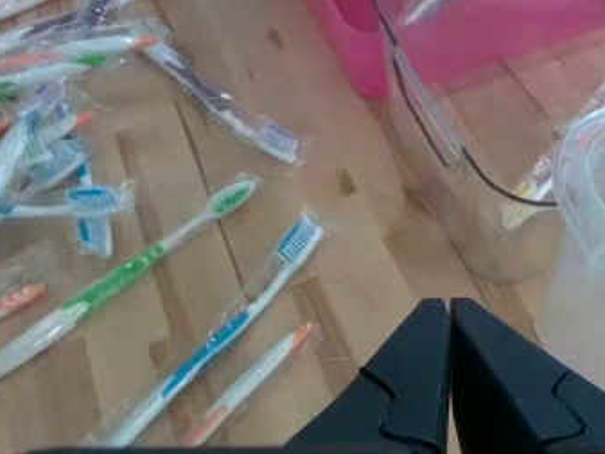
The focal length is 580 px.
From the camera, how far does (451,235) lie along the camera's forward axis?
348 millimetres

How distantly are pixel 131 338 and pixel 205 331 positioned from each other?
1.57 inches

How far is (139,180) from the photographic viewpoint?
1.291 ft

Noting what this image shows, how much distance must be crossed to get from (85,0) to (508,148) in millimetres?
343

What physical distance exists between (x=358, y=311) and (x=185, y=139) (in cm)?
16.9

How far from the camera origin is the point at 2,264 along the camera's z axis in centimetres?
37.0

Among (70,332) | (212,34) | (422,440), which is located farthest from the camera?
(212,34)

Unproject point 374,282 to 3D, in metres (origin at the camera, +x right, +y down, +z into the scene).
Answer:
(0.043, 0.032, 0.339)

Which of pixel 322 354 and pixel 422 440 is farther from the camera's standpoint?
pixel 322 354

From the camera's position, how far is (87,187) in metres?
0.385

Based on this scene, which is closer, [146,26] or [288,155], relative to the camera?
[288,155]

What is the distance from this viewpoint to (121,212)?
1.253 ft

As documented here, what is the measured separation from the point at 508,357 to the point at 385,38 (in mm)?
251

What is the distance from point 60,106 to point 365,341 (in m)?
0.264

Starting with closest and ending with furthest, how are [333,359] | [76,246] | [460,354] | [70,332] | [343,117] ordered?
[460,354] < [333,359] < [70,332] < [76,246] < [343,117]

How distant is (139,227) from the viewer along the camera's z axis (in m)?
0.375

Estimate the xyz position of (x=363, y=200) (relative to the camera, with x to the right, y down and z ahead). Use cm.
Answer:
(3.9, -1.7, 36.8)

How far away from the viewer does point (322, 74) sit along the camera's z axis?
425 millimetres

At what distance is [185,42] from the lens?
45.3cm

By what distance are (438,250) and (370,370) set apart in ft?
0.916

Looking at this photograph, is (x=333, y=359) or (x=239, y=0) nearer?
(x=333, y=359)

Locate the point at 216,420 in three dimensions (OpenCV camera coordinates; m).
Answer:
(-0.042, 0.099, 0.308)

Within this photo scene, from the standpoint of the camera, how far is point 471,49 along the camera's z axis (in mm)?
386
